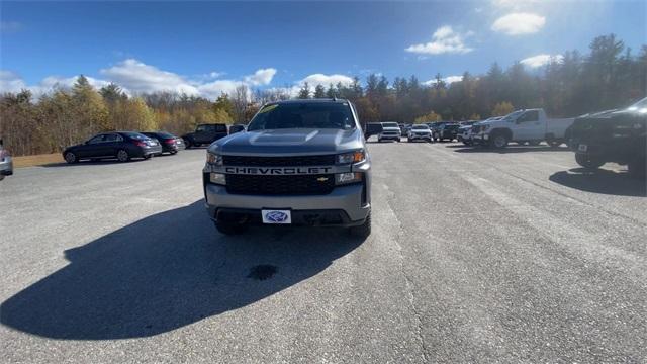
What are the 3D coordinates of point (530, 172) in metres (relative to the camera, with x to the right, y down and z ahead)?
(6.10, -0.28, 10.10)

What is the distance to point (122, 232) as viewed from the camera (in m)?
5.16

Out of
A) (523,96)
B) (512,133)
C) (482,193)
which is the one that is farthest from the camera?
(523,96)

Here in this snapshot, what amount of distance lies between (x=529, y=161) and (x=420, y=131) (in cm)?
1938

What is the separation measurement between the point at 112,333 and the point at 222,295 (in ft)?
2.88

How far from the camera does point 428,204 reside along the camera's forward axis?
255 inches

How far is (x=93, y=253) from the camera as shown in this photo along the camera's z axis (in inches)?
169

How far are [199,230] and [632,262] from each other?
535cm

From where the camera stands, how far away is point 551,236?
4.54 m

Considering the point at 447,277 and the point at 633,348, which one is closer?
the point at 633,348

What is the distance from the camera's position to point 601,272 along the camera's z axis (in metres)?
3.44

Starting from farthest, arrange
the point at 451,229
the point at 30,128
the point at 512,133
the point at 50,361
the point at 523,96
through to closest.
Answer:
the point at 523,96 → the point at 30,128 → the point at 512,133 → the point at 451,229 → the point at 50,361

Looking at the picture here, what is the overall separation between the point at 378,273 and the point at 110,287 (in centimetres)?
266

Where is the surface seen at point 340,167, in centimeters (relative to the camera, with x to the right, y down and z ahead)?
(18, -16, 375)

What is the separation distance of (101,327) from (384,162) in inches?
476

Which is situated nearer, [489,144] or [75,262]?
[75,262]

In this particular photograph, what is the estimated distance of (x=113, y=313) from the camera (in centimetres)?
286

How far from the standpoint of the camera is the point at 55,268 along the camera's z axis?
385 cm

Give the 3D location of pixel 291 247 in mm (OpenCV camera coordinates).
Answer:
(-402, 823, 4324)

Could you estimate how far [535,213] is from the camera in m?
5.61

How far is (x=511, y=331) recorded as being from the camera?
2.53 meters

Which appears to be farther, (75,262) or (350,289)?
(75,262)

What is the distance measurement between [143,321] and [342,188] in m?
2.19
